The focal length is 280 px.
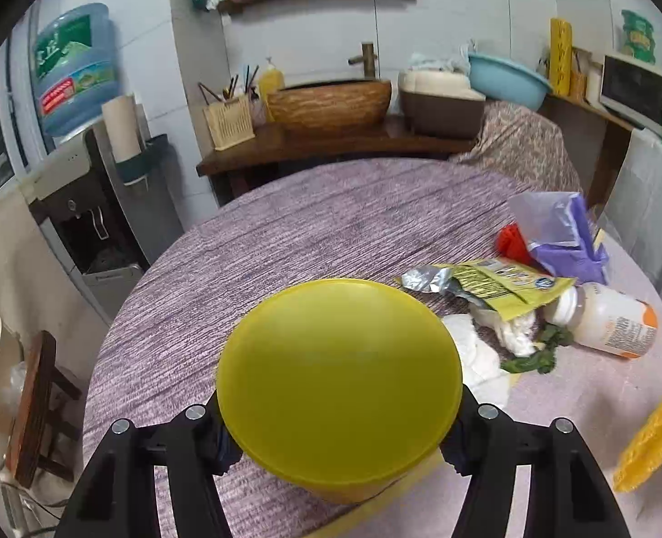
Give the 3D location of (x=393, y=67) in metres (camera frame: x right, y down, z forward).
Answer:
(0.229, -0.794, 0.865)

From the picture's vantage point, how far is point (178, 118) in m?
0.645

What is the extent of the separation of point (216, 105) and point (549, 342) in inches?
36.28

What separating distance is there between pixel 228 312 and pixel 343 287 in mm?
203

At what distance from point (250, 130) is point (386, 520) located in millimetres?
960

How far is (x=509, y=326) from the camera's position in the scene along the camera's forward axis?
0.597 ft

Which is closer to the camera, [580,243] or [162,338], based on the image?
[580,243]

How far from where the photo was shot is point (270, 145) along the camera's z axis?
711 millimetres

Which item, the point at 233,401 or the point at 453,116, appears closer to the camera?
the point at 233,401

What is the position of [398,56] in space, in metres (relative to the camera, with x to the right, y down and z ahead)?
(0.245, -0.834, 0.830)

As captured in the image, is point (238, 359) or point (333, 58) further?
point (333, 58)

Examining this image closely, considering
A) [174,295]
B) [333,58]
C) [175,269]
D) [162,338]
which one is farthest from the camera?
[333,58]

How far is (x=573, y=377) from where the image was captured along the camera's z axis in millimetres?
164

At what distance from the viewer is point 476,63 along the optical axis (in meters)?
0.598

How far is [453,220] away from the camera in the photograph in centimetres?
34.4

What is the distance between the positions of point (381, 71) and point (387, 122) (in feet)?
1.097

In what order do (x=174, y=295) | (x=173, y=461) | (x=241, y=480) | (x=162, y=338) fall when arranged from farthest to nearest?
(x=174, y=295) → (x=162, y=338) → (x=241, y=480) → (x=173, y=461)

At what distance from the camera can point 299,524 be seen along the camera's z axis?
122 millimetres

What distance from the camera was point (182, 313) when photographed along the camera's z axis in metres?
0.269

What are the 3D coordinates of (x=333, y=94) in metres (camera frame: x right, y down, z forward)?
(0.000, -0.444, 0.610)

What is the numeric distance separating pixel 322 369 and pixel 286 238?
0.926ft

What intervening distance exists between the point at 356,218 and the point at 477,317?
0.206 m

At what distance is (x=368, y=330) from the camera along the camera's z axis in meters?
0.083
